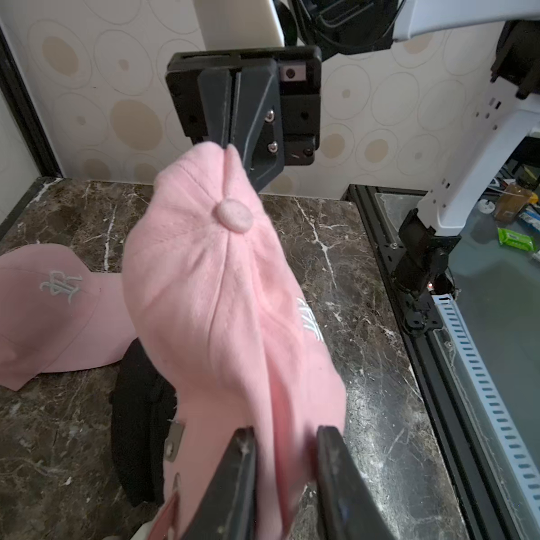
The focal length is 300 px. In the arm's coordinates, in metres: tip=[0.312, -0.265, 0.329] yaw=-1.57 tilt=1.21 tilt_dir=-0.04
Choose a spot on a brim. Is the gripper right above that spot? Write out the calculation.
Brim: pixel (97, 347)
Spot straight below the gripper: (285, 439)
Error right in the image ≈ -0.229 m
Error up in the image ≈ 0.179 m
Image right, in the arm's axes = (cos(yaw), sin(yaw)) = (cos(-1.57), sin(-1.57)) = (0.001, -1.000)
Image up, in the arm's axes = (-sin(yaw), cos(yaw)) = (1.000, 0.001)
Move = error right × image right + error up × image up = -0.229 × (0.001, -1.000) + 0.179 × (1.000, 0.001) = (0.179, 0.229) m
New position = tip + move = (0.312, -0.265) + (0.179, 0.229) = (0.491, -0.036) m
Length of the move = √(0.179² + 0.229²) = 0.291 m
Lined up (within 0.02 m)? 0.291 ≥ 0.02, so no
